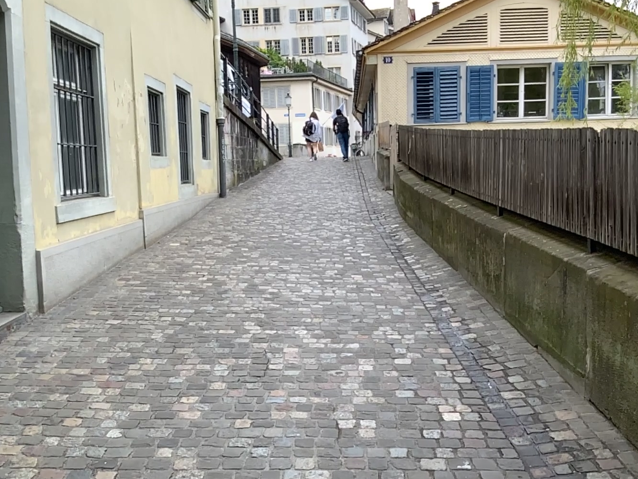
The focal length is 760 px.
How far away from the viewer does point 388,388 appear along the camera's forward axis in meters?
4.08

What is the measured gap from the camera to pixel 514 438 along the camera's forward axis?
3.40m

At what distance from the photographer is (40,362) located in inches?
174

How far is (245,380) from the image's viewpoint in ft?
13.8

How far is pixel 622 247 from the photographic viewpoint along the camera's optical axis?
11.7 feet

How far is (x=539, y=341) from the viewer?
4523mm

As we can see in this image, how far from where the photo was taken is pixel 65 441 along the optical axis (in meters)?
3.37

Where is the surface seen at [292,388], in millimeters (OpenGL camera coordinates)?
(-143, -790, -4079)

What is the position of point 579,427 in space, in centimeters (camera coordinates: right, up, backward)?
(120, -86, -346)

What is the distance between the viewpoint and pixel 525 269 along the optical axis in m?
4.85

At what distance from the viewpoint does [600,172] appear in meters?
3.74

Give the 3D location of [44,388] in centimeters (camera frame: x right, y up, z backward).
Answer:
(-142, -77, -402)
